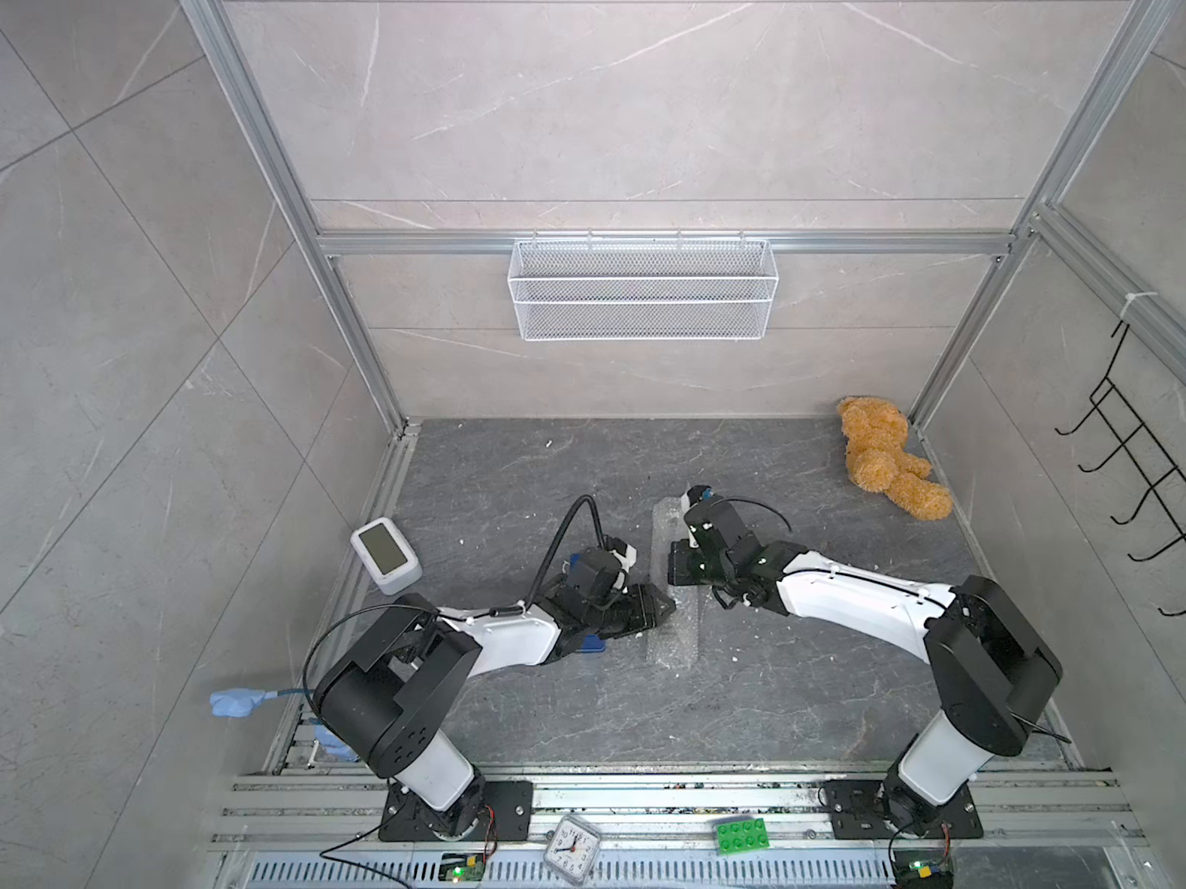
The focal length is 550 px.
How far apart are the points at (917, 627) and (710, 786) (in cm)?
45.3
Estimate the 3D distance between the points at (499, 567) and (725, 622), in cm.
41.5
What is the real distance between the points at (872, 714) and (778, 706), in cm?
14.2
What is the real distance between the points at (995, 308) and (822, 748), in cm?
84.3
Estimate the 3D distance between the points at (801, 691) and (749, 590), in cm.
32.1
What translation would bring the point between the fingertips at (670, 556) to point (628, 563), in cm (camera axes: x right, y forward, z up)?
-6.9, -3.7, -0.6
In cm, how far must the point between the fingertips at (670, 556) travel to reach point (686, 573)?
10.2
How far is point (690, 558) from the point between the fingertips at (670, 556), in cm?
11.0
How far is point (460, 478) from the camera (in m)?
1.133
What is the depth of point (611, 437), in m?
1.208
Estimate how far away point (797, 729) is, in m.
0.826
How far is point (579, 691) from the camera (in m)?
0.857
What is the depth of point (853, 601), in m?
0.552
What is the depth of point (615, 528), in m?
1.050
